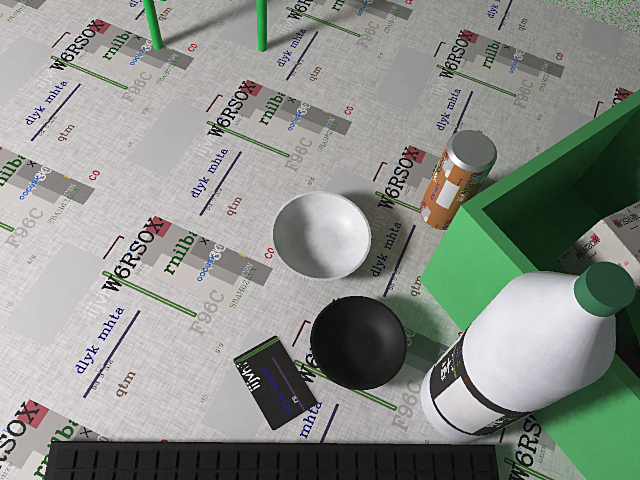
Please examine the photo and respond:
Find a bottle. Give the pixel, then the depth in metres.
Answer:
[527,350], 0.401 metres

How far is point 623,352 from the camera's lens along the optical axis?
622mm

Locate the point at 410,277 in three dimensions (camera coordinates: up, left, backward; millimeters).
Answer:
(-43, -105, -692)

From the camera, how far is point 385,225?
721 mm

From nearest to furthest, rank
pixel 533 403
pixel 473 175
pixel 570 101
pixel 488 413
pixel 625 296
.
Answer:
pixel 625 296 → pixel 533 403 → pixel 488 413 → pixel 473 175 → pixel 570 101

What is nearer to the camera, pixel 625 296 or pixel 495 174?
pixel 625 296

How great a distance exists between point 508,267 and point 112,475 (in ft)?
1.347

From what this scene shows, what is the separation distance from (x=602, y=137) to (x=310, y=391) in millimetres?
406

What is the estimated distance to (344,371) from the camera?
2.067ft

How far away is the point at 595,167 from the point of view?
714mm

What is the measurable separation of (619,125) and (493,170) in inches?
6.61

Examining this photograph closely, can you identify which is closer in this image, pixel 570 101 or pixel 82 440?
pixel 82 440

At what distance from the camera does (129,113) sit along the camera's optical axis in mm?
768

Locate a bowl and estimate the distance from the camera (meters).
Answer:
(358, 343), 0.647 meters

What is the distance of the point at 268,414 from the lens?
60.9 cm

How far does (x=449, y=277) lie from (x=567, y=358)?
9.53 inches

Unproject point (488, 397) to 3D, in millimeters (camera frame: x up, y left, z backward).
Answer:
(-125, -134, -474)

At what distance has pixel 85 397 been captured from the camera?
604mm

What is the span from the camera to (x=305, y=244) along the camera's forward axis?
2.285ft
